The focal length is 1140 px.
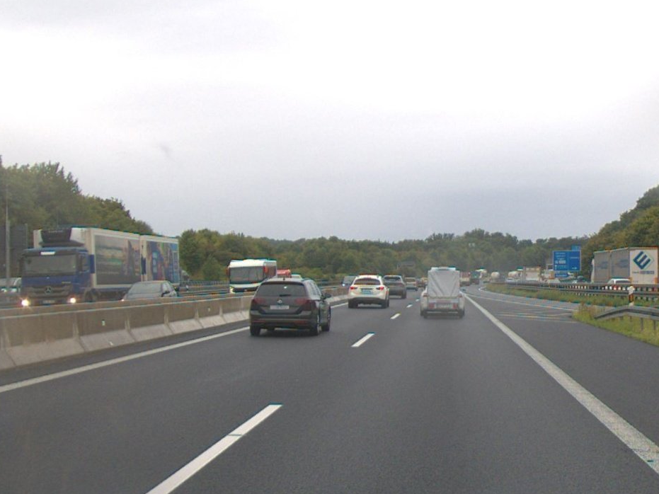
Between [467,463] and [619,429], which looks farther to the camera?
[619,429]

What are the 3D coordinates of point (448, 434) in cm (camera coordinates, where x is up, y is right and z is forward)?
(-176, 116, 1115)

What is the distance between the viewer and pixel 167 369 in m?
19.5

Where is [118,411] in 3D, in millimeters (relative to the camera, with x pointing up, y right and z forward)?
(-1797, -2388, 13416)

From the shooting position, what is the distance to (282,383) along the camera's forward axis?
663 inches

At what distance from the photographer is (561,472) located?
9016 millimetres

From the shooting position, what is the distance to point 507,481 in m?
8.58

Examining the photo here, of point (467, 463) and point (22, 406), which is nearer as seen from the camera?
point (467, 463)

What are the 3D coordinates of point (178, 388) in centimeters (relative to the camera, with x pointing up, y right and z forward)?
(-186, -205, 1598)

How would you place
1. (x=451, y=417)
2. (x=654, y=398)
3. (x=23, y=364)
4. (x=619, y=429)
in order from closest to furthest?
(x=619, y=429)
(x=451, y=417)
(x=654, y=398)
(x=23, y=364)

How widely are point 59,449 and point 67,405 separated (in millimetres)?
3660

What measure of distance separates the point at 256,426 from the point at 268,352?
38.0 ft

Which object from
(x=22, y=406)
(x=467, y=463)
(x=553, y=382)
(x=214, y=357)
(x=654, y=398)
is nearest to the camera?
(x=467, y=463)

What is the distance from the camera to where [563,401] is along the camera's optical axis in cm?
1429

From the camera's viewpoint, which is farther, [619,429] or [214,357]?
[214,357]

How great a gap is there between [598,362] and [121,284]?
38.1 m

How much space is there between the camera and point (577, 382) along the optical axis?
16939mm

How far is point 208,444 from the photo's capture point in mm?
10706

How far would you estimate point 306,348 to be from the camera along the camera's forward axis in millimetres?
25028

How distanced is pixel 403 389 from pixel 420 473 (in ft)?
22.3

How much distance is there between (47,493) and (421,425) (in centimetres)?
465

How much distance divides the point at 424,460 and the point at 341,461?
71 centimetres

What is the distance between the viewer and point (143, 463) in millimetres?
9855
